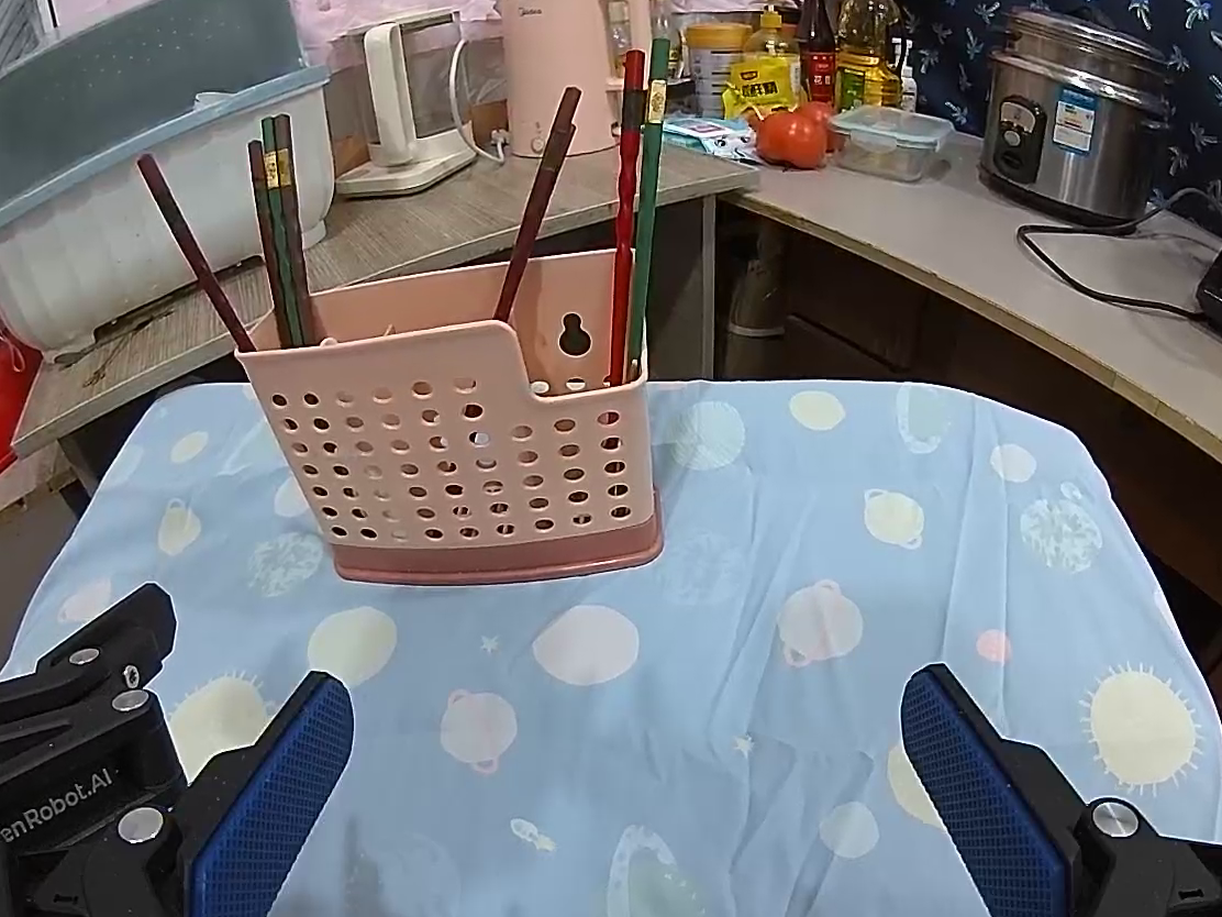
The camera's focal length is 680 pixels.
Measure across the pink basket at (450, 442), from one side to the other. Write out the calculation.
Real size: about 15.9 cm
Edge pixels: (427, 274), (472, 583)
Size in the image = sqrt((472 - 427)^2 + (583 - 274)^2) = 312 px
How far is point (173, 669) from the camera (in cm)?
30.9
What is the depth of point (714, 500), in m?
0.377
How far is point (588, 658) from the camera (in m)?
0.309
